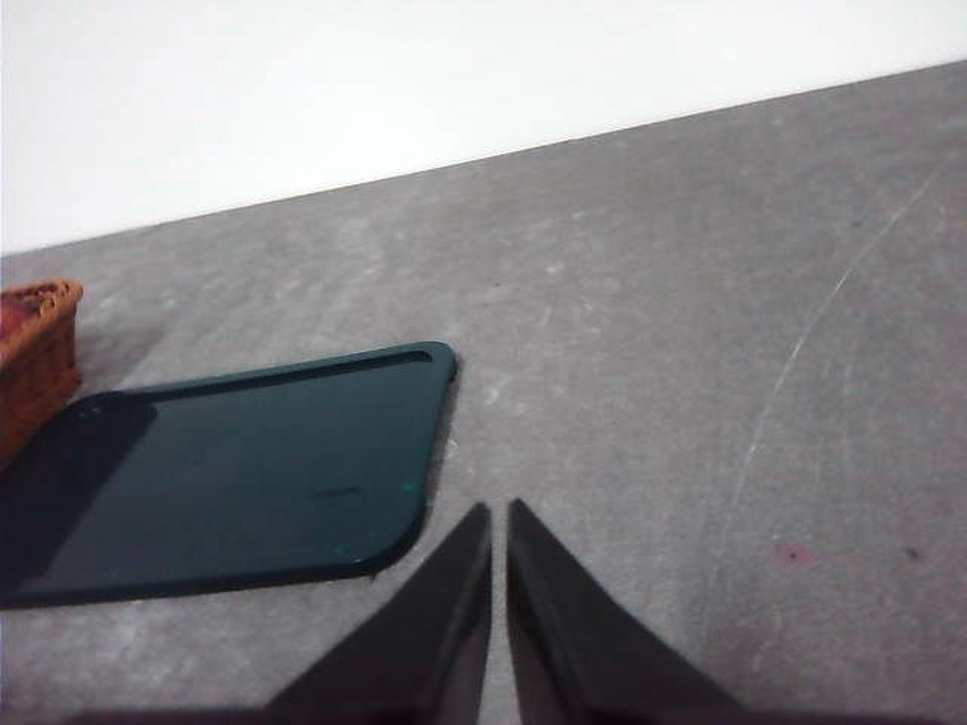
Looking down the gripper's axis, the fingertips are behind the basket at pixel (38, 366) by 30 cm.
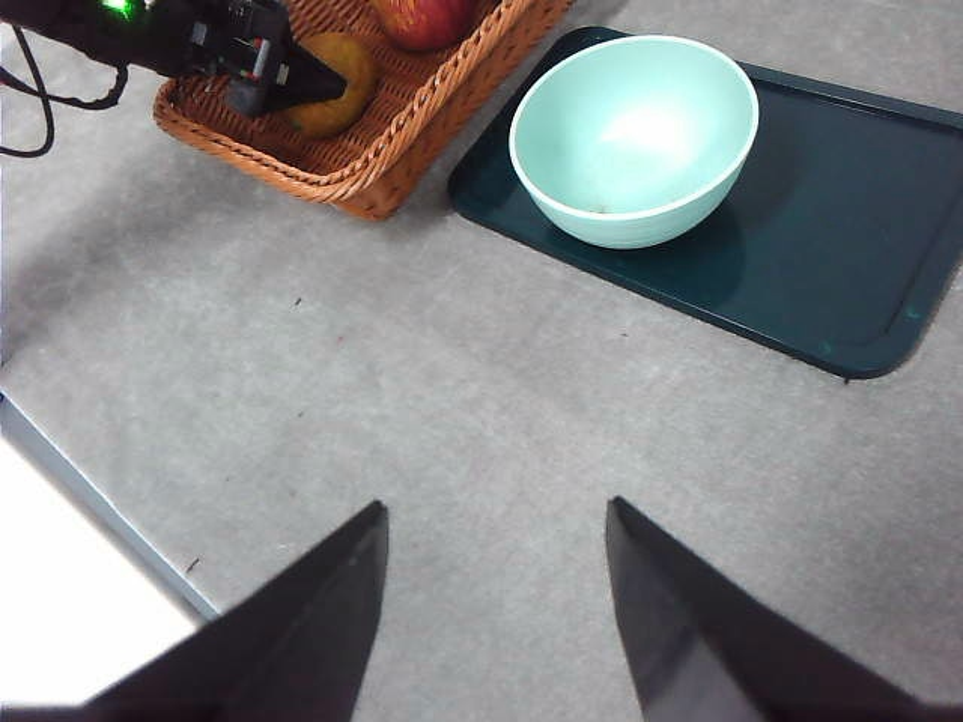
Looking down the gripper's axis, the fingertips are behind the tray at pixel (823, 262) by 23 cm.
